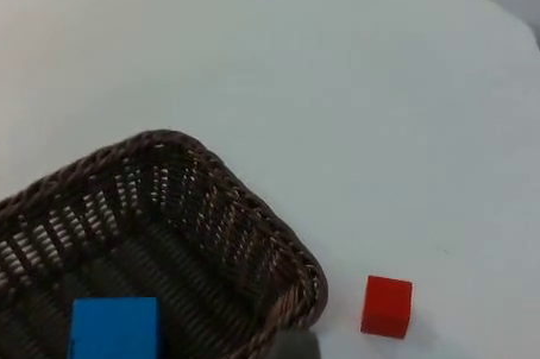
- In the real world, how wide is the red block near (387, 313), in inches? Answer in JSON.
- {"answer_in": 1.2}
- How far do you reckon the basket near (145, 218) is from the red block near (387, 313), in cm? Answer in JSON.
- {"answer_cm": 18.7}
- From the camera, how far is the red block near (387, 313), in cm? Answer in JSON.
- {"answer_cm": 46.5}
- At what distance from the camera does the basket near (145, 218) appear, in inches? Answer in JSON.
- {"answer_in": 20.9}
